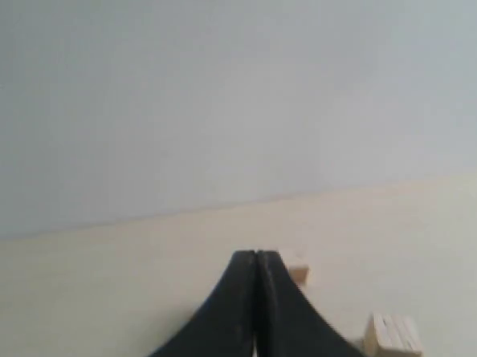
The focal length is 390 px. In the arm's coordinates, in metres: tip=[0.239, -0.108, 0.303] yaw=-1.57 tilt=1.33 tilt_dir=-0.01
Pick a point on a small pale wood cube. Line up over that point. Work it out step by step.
Small pale wood cube: pixel (391, 338)
Where the gripper would land: below the image
Gap right in the image ≈ 0.168 m
Gap up in the image ≈ 0.181 m
Image right, in the arm's axes = (cos(yaw), sin(yaw)) = (cos(-1.57), sin(-1.57)) = (0.001, -1.000)
Image up, in the arm's axes = (-sin(yaw), cos(yaw)) = (1.000, 0.001)
Move = gap right × image right + gap up × image up = 0.168 × (0.001, -1.000) + 0.181 × (1.000, 0.001) = (0.181, -0.168) m
Target = tip + move = (0.239, -0.108) + (0.181, -0.168) = (0.420, -0.276) m
Distance to move = √(0.181² + (-0.168)²) = 0.247 m
Already lined up (within 0.02 m)? 0.247 ≥ 0.02, so no
